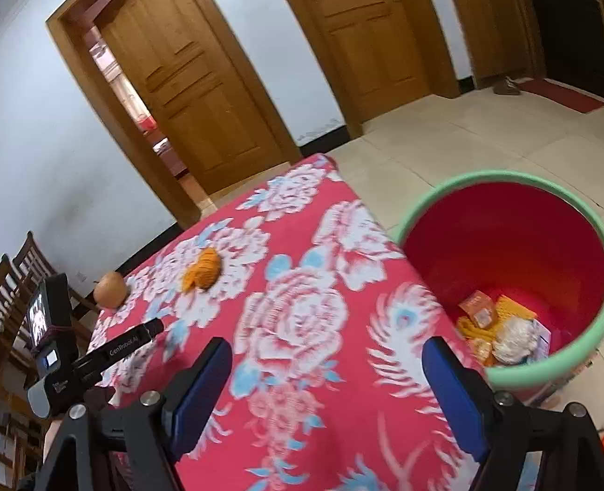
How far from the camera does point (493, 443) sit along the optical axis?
0.047 m

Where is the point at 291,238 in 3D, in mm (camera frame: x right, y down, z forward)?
(-12, -8, 335)

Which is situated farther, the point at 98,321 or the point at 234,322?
the point at 98,321

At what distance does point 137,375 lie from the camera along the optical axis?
29.0 centimetres

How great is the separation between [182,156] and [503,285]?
2.295 metres

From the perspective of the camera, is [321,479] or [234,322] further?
[234,322]

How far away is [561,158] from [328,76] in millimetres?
1407

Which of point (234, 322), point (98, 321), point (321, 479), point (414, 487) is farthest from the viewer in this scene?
point (98, 321)

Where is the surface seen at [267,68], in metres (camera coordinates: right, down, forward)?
(-0.229, -1.062, 1.477)

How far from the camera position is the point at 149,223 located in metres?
1.875

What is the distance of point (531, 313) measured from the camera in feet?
1.102

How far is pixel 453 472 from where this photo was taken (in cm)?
10.4

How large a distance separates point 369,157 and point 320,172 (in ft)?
4.167

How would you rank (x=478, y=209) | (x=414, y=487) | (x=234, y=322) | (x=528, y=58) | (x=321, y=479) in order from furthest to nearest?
(x=528, y=58) > (x=478, y=209) > (x=234, y=322) > (x=321, y=479) > (x=414, y=487)

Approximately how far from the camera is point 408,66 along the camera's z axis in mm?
1802

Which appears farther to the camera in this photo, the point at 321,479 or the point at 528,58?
the point at 528,58

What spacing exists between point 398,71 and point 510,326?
2.159 meters

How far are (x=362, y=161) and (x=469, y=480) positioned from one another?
1.622 m

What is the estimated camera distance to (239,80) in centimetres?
165.3

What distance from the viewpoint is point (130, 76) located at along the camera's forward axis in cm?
160.7

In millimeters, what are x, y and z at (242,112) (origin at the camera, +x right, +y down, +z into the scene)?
(-424, -924, 1820)

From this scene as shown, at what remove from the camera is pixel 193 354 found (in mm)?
271

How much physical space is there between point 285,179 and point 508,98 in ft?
6.605
